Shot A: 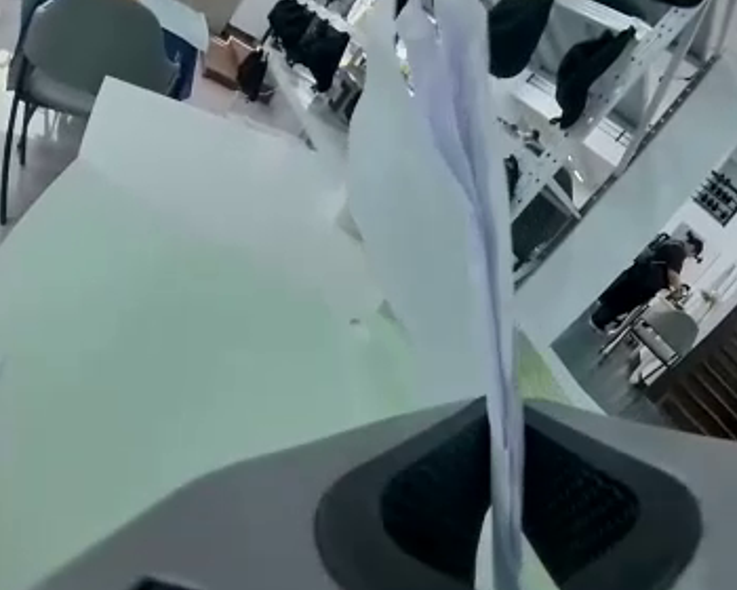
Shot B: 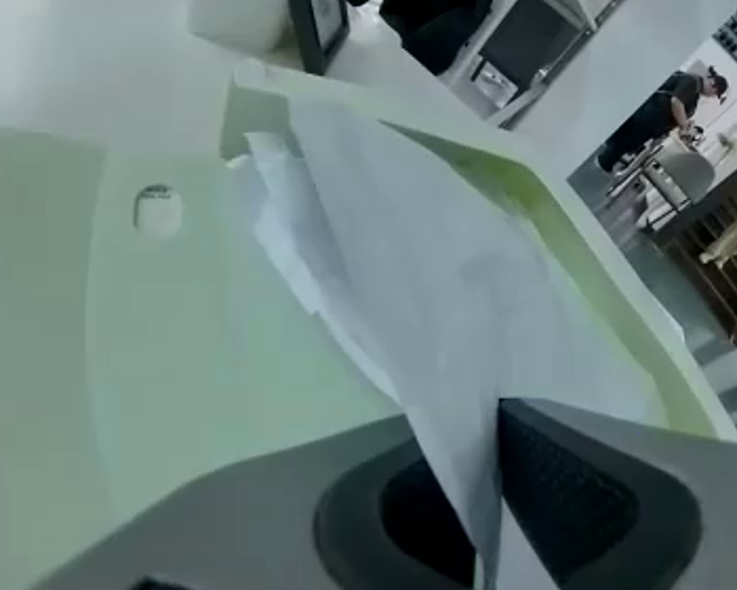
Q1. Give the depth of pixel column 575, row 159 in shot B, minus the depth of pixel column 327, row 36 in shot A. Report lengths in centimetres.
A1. -40.7 cm

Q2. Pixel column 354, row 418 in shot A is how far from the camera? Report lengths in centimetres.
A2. Around 25.1 cm

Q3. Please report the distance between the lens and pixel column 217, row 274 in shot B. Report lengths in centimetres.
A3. Around 13.7 cm

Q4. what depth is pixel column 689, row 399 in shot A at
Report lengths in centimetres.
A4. Around 196.1 cm

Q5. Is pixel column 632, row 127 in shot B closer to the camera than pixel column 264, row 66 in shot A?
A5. No

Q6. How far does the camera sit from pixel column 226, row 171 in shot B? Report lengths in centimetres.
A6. Around 15.9 cm

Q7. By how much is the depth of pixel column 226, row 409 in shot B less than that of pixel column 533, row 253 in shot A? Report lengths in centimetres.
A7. 108.1 cm

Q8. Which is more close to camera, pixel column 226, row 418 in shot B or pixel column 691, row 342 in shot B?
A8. Pixel column 226, row 418 in shot B

